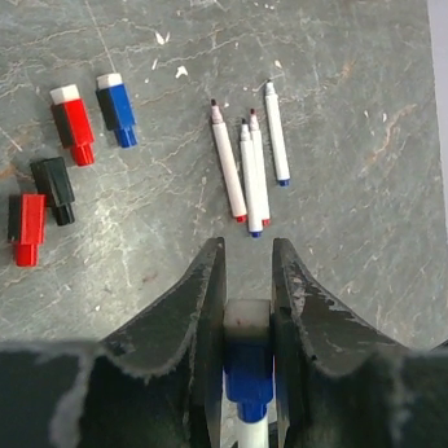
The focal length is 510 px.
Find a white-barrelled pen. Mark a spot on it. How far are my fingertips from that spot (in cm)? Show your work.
Where the fingertips would meet: pixel (248, 245), depth: about 14.9 cm
White-barrelled pen: pixel (220, 130), depth: about 34.6 cm
Ahead = object depth - fingertip depth = 34.6 - 14.9 = 19.7 cm
Right of the fingertips: about -2.2 cm
Down from the fingertips: about -5.4 cm
Distance = sqrt(ahead^2 + right^2 + down^2) = sqrt(19.7^2 + (-2.2)^2 + (-5.4)^2) = 20.5 cm
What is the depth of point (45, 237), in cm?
25.0
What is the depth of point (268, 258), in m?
0.392
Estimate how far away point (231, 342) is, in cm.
12.7
